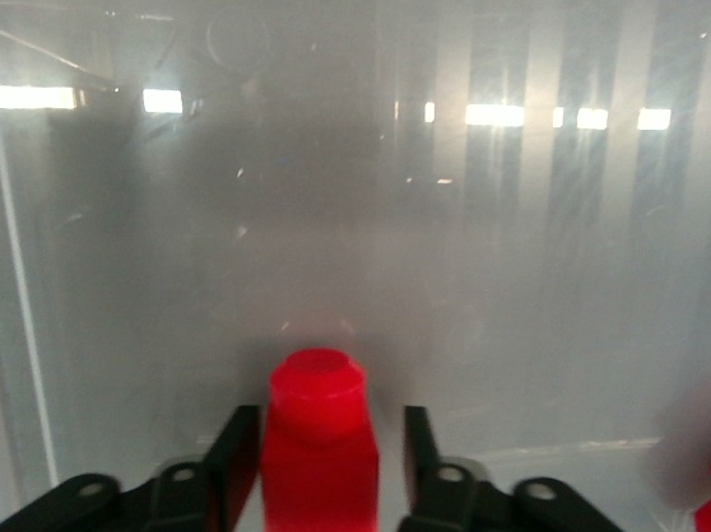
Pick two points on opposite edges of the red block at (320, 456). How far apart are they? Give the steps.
Physical size: about 3.0 cm
Opposite edges: (260, 456), (379, 456)
Apparent size = 379 - 260 = 119 px
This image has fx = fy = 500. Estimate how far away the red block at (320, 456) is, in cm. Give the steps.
Distance = focal length * physical size / apparent size = 500 * 3.0 / 119 = 12.6 cm
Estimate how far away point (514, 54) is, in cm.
14.0
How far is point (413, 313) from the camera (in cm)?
15.8
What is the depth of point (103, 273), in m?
0.14
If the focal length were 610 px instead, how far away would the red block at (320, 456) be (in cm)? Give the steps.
Distance = focal length * physical size / apparent size = 610 * 3.0 / 119 = 15.4 cm
